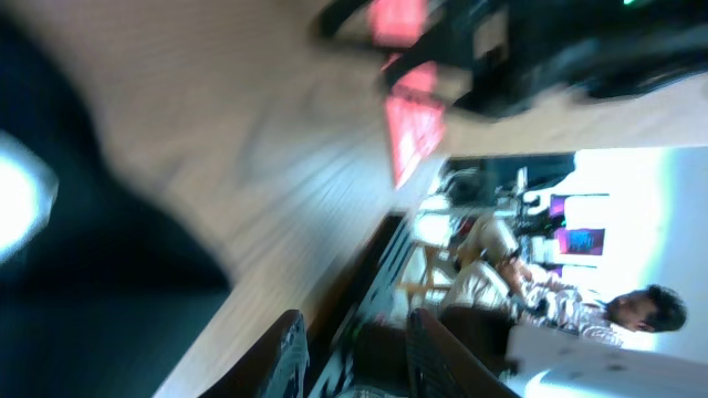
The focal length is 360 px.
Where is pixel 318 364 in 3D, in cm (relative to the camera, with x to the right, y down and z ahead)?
(-3.4, 14.3, 31.1)

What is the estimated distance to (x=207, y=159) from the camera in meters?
0.230

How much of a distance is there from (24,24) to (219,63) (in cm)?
10.2

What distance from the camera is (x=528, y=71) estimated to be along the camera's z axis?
0.546ft

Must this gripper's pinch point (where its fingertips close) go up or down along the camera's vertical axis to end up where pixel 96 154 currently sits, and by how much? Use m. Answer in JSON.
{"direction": "up", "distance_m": 0.056}

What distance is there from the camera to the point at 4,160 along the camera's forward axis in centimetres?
14.3

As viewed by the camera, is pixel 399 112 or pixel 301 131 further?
pixel 399 112

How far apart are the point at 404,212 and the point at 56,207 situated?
40.4cm

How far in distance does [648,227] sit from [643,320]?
1.334m

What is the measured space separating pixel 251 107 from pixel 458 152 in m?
0.605

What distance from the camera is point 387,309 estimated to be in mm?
419

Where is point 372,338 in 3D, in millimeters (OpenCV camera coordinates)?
(14, 128, 330)

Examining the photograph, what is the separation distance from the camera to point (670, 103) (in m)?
0.588

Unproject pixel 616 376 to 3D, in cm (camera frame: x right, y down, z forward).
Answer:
(17.1, 11.6, 23.3)

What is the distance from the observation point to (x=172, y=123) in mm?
207

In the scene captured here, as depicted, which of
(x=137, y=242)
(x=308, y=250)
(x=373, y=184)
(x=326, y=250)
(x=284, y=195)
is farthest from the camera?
(x=373, y=184)

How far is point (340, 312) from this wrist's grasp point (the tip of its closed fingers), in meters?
0.279

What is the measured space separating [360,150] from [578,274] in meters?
2.942

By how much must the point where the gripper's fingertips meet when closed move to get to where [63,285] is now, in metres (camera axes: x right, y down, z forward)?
(-0.132, 0.005, 0.066)

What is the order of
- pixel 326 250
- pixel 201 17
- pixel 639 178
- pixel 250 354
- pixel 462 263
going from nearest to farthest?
pixel 250 354
pixel 201 17
pixel 326 250
pixel 462 263
pixel 639 178

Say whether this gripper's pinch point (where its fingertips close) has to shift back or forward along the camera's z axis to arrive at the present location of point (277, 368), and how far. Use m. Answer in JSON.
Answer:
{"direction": "back", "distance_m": 0.027}

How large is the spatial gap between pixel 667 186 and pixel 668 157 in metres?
0.202

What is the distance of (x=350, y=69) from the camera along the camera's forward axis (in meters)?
0.392

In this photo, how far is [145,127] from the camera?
0.193 metres

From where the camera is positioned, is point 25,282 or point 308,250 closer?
point 25,282

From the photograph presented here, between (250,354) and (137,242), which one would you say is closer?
(250,354)

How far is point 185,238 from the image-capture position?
0.710 feet
